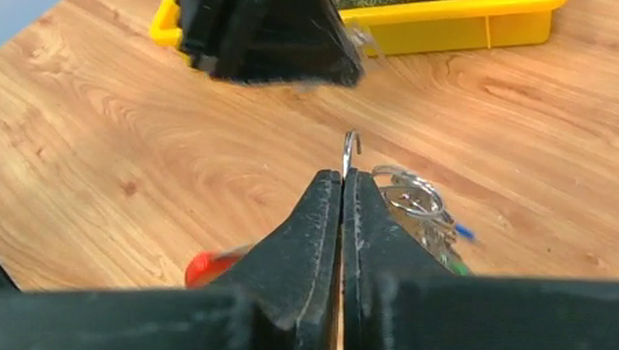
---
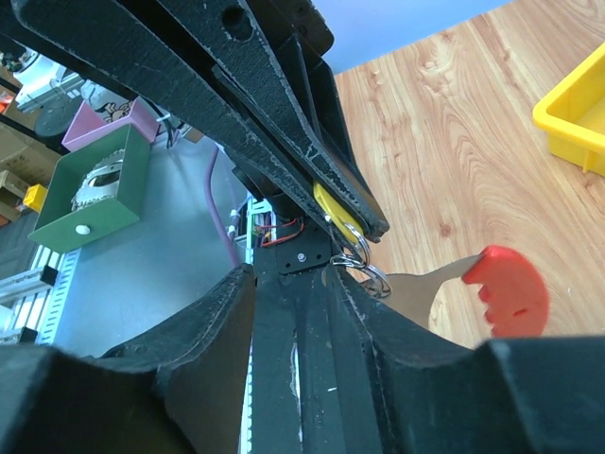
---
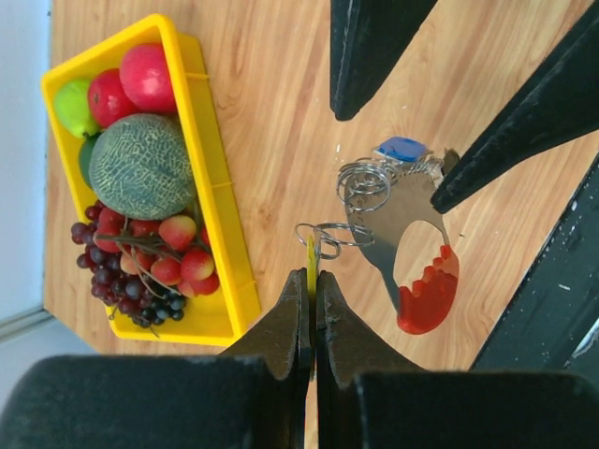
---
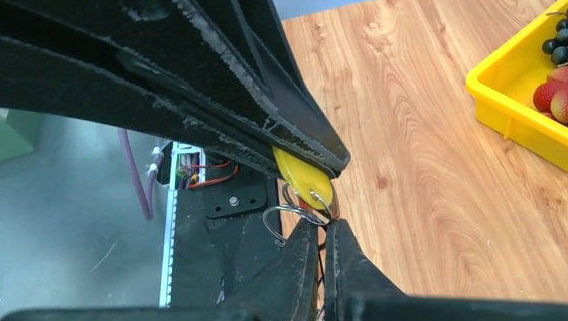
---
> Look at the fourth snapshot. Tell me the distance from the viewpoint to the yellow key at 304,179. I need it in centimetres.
Roughly 12.1 centimetres
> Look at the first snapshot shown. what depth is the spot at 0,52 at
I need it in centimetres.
Roughly 72.2 centimetres
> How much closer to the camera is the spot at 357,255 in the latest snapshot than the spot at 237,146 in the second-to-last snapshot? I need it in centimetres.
37.7 centimetres
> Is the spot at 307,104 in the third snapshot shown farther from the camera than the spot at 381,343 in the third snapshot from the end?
Yes
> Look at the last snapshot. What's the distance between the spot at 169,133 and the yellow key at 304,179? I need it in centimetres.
Roughly 3.8 centimetres
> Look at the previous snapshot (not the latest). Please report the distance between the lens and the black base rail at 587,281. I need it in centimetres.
Roughly 32.6 centimetres
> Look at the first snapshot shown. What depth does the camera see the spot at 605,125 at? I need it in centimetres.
Roughly 42.2 centimetres
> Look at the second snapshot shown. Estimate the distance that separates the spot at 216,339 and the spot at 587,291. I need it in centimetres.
Roughly 38.2 centimetres
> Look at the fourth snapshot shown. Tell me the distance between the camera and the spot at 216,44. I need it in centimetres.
Roughly 9.2 centimetres
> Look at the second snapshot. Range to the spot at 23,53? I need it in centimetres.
Roughly 113.3 centimetres
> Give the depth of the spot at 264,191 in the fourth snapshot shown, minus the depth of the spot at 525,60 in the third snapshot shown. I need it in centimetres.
17.3 centimetres
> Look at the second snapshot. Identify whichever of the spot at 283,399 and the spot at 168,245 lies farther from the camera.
The spot at 168,245
